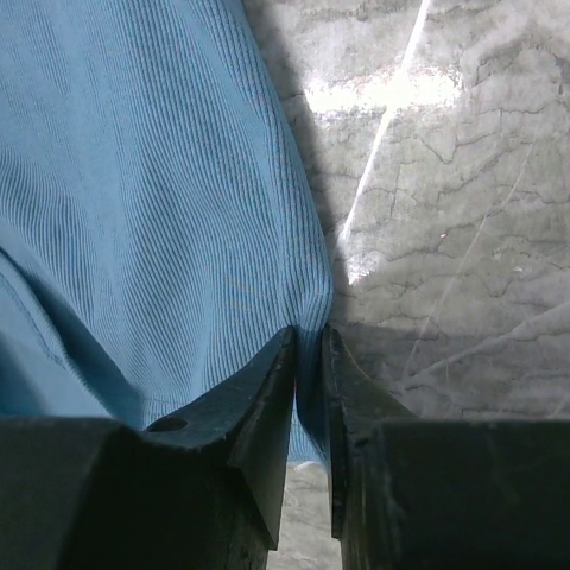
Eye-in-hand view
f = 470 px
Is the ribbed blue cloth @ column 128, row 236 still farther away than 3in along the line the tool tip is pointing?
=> nope
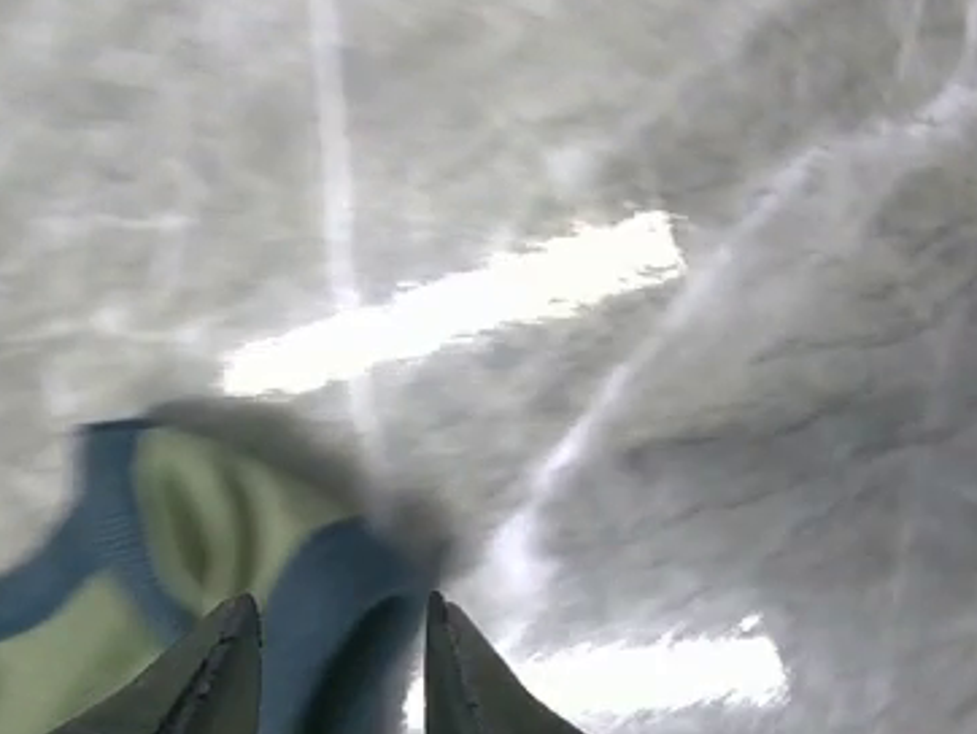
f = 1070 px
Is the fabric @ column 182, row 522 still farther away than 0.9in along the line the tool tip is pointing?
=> yep
